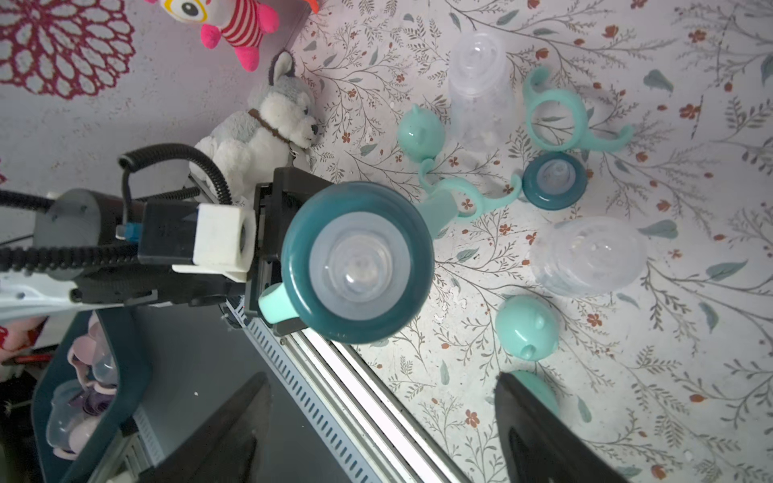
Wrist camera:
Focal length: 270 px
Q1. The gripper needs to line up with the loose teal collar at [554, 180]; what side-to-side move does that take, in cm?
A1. Approximately 19.5 cm to the right.

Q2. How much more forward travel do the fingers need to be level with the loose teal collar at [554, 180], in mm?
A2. 245 mm from the fingertips.

